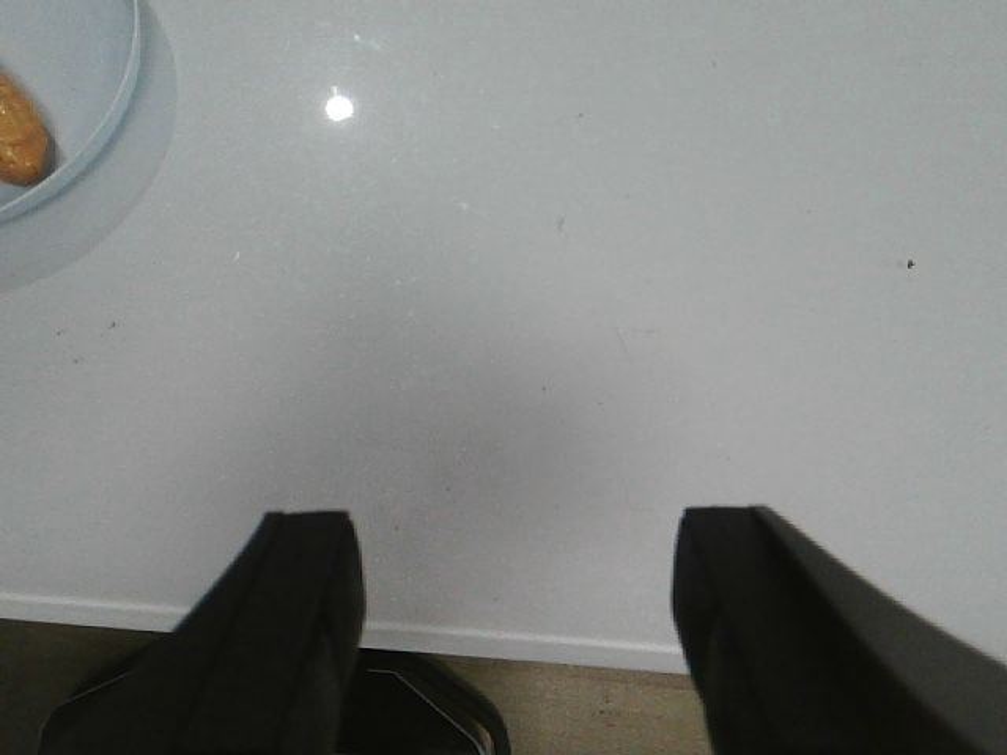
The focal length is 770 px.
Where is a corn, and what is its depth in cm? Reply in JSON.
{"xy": [22, 132], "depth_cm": 33.1}
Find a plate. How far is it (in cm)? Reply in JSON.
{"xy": [71, 54], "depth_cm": 36.9}
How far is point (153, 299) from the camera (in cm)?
34.1
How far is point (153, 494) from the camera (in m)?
0.321
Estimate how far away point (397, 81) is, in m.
0.363
